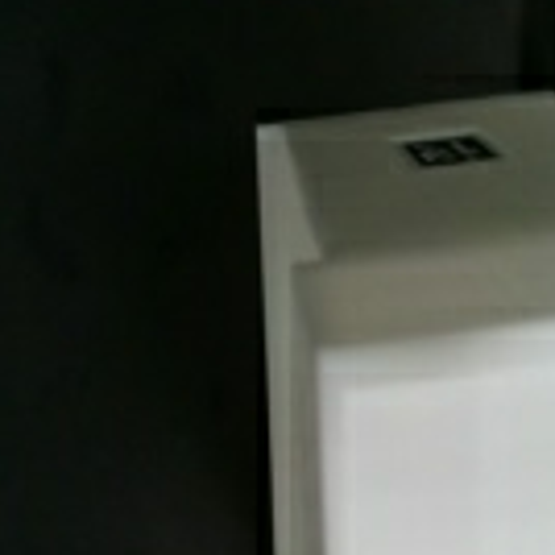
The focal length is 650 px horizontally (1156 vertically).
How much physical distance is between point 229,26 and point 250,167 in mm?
26

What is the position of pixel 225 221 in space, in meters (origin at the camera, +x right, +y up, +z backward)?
(-0.017, 0.010, -0.218)

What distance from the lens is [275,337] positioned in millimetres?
225

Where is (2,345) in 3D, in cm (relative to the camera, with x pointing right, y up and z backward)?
(-9.2, -1.3, -21.6)

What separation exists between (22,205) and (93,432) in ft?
0.161

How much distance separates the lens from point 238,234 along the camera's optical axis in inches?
8.62

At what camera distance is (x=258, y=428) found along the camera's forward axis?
0.757 feet

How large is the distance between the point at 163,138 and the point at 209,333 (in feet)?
0.132

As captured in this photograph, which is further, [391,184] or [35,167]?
[35,167]

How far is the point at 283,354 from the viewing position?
8.91 inches

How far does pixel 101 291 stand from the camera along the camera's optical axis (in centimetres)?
21.7

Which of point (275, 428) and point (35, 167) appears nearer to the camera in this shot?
point (35, 167)

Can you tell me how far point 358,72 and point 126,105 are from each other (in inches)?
2.94

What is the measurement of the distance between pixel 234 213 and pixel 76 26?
0.193ft

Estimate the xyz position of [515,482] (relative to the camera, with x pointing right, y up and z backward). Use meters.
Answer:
(0.046, -0.022, -0.127)

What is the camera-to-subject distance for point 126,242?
0.706ft

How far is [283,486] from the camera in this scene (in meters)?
0.235

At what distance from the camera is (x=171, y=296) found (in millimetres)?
220

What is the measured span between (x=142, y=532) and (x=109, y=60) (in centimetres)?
9.4

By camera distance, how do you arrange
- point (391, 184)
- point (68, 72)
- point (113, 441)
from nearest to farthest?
point (391, 184)
point (68, 72)
point (113, 441)

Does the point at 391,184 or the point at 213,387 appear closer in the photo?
the point at 391,184

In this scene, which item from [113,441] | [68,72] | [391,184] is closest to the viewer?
[391,184]

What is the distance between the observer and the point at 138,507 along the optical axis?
23.1 cm
